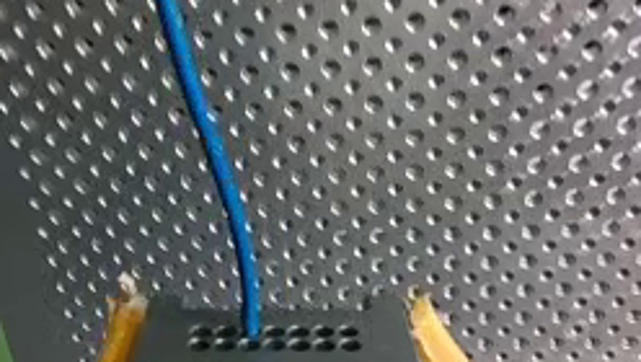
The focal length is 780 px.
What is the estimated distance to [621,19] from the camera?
368mm

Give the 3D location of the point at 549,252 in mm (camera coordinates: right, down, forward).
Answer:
(124, 39, 433)

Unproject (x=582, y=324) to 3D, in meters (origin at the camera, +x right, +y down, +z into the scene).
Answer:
(0.150, 0.083, 0.457)

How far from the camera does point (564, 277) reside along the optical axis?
44.1 cm

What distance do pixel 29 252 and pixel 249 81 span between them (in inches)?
6.81

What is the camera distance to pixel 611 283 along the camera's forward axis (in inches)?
17.37

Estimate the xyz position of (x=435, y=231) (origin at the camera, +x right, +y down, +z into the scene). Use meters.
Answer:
(0.062, 0.028, 0.429)

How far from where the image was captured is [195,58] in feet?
1.26

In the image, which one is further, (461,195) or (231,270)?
(231,270)

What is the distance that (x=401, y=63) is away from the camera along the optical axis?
381 millimetres

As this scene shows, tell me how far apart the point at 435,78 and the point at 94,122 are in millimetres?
176

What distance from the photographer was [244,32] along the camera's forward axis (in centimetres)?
38.0

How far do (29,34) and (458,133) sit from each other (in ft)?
0.72

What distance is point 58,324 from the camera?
47.4cm

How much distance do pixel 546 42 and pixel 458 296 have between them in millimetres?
152

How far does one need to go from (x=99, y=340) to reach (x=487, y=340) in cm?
23.9

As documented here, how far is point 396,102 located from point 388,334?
0.28 meters

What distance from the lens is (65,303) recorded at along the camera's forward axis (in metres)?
0.47

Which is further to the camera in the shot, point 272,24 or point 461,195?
point 461,195

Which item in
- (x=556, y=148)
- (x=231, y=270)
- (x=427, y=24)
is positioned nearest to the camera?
(x=427, y=24)

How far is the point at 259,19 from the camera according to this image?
0.37 meters

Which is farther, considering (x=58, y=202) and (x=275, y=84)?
(x=58, y=202)

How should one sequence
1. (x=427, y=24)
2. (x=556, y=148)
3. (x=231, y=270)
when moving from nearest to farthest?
(x=427, y=24) → (x=556, y=148) → (x=231, y=270)
